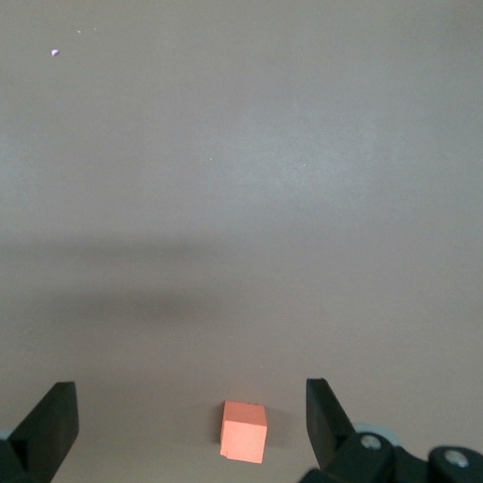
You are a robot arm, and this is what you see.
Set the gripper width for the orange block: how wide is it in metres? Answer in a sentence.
Side to side, the width of the orange block is about 0.07 m.
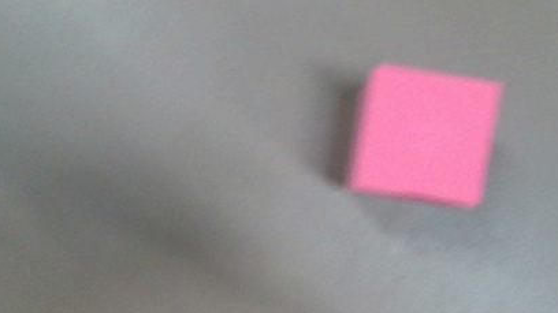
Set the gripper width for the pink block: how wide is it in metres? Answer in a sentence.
Side to side, the width of the pink block is about 0.06 m.
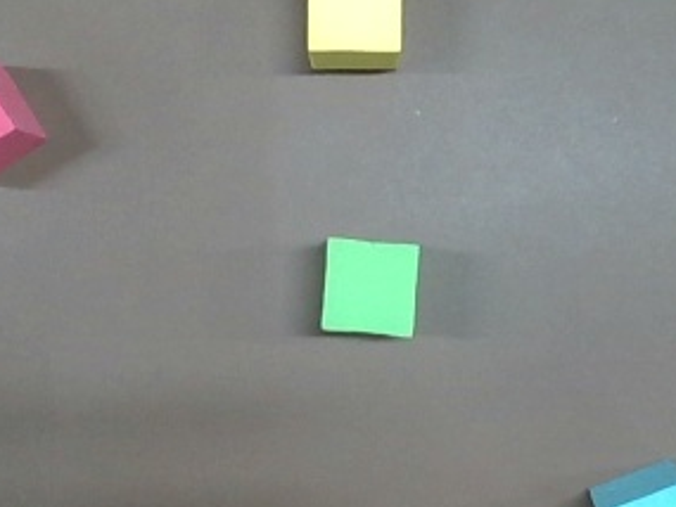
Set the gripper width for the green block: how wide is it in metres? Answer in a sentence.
Side to side, the width of the green block is about 0.06 m.
